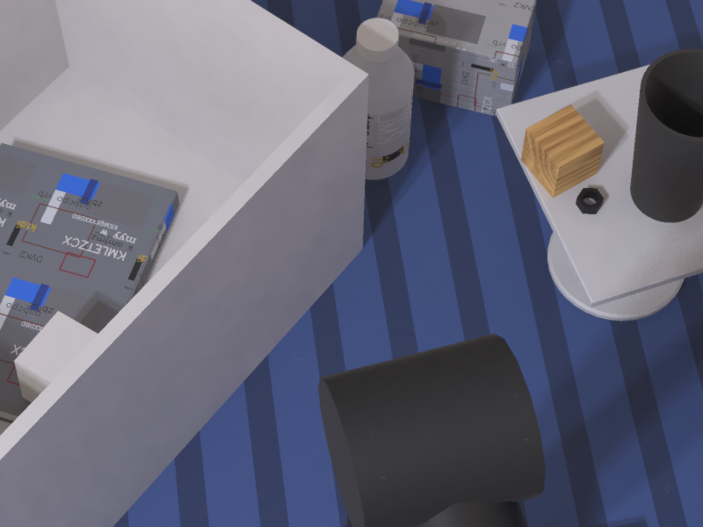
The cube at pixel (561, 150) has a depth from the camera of 1.16 m.
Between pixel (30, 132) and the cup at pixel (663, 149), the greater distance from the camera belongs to pixel (30, 132).
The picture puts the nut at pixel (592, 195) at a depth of 1.19 m.
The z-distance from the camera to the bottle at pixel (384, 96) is 1.25 m.
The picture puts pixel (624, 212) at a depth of 1.18 m.
